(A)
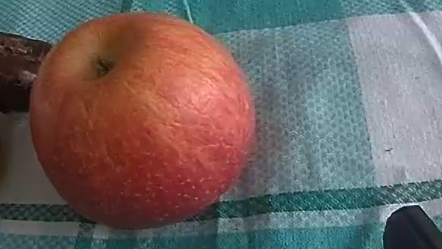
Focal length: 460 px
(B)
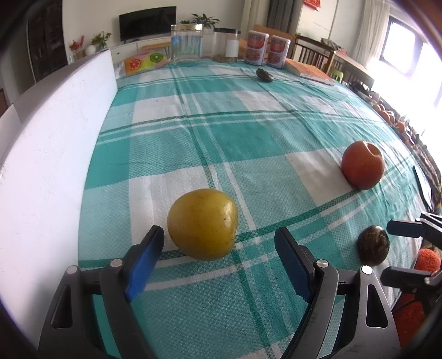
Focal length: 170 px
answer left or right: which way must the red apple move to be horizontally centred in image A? right
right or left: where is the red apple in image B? right
